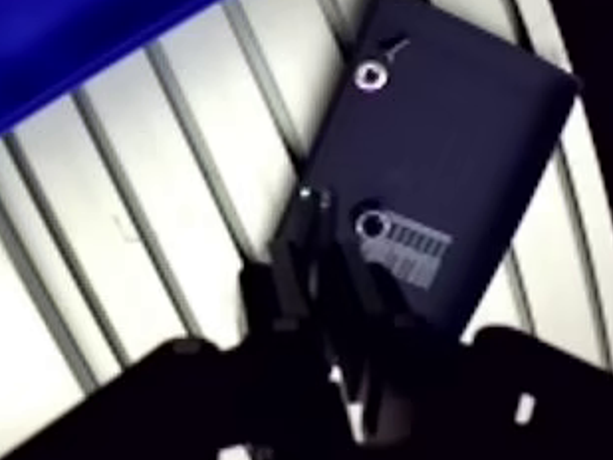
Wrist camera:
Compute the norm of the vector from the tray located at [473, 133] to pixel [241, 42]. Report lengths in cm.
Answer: Around 14.3 centimetres.
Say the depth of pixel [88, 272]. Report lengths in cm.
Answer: Around 44.8 centimetres.
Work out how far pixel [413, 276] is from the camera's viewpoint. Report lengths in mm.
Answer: Around 458 millimetres.
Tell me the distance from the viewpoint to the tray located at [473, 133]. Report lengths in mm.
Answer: Around 434 millimetres.
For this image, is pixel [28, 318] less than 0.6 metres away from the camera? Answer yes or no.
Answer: Yes.
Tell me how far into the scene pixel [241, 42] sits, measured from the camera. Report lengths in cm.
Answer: Around 41.8 centimetres.
